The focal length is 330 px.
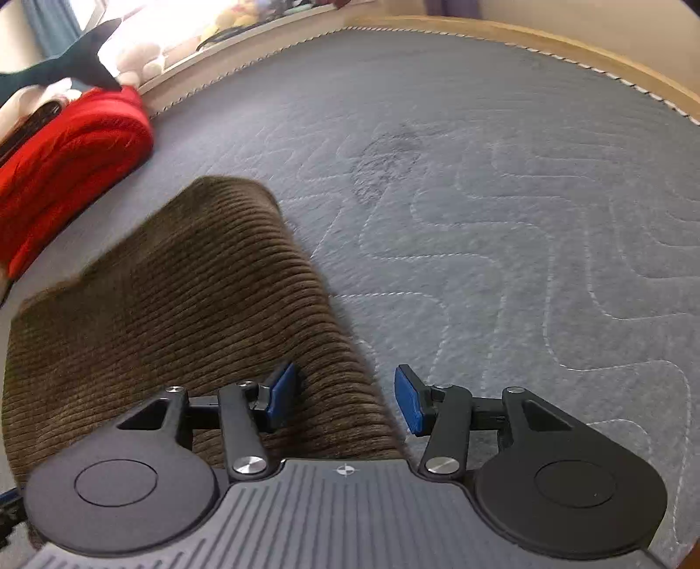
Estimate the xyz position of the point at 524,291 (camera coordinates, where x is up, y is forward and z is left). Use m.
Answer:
(0.003, 0.214, -0.126)

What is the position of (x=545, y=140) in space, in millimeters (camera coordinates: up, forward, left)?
(187, 316, -238)

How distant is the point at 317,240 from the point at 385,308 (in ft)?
0.330

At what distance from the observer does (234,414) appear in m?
0.079

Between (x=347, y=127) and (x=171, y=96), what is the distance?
3.308ft

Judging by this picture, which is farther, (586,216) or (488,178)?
(488,178)

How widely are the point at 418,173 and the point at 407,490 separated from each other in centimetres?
32.1

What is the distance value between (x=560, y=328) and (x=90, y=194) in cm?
93.1

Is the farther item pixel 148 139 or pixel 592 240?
pixel 148 139

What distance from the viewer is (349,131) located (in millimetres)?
414

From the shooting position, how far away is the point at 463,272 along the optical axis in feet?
0.778

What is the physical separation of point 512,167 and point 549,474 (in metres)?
0.327

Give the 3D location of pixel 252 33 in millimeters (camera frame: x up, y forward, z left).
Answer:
(1022, 945, 380)

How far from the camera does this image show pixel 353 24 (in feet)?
3.476

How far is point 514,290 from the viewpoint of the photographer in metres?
0.216

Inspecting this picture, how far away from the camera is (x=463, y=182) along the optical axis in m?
0.298

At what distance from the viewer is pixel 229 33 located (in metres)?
0.982

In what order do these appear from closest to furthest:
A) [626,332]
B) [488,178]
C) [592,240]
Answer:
[626,332], [592,240], [488,178]

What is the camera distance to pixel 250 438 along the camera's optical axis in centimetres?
6.9

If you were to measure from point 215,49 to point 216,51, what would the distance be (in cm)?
1.4

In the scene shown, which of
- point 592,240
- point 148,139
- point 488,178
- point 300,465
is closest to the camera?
point 300,465

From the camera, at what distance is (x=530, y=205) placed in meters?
0.261

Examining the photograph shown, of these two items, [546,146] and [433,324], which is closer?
[433,324]
